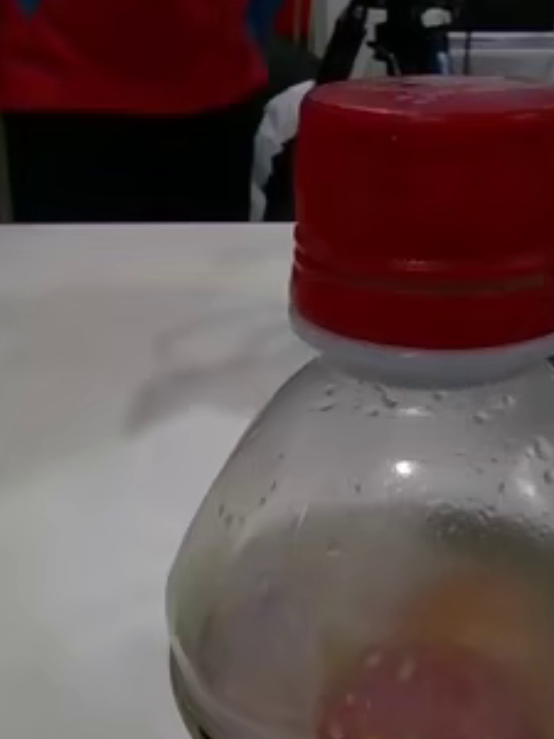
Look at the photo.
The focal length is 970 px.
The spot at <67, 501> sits 45.2 centimetres from the camera.
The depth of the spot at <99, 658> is 34.4 centimetres.
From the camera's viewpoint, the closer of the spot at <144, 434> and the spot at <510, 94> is the spot at <510, 94>.
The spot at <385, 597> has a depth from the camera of 10.1 centimetres.
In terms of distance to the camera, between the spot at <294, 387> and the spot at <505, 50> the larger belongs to the spot at <505, 50>.
